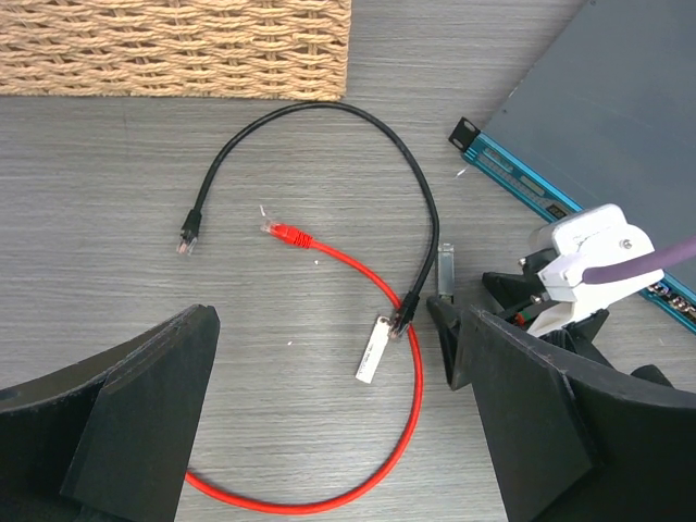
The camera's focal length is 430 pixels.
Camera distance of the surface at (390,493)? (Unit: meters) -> 0.336
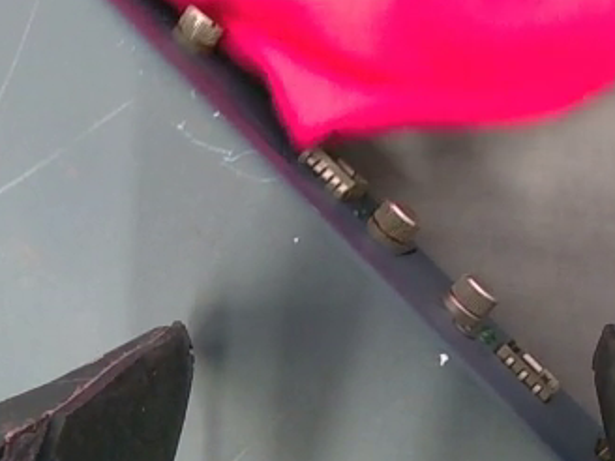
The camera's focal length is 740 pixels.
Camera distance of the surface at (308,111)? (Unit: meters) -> 0.168
